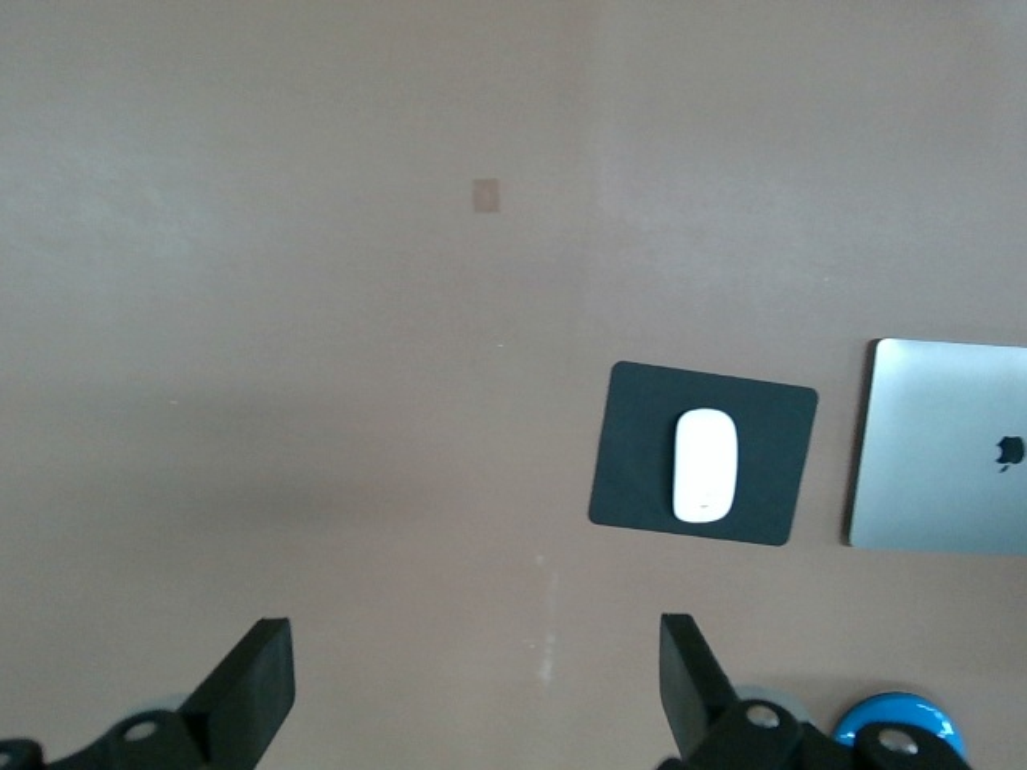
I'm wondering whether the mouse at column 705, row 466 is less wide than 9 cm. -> Yes
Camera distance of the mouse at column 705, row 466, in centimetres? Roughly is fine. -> Roughly 59 cm.
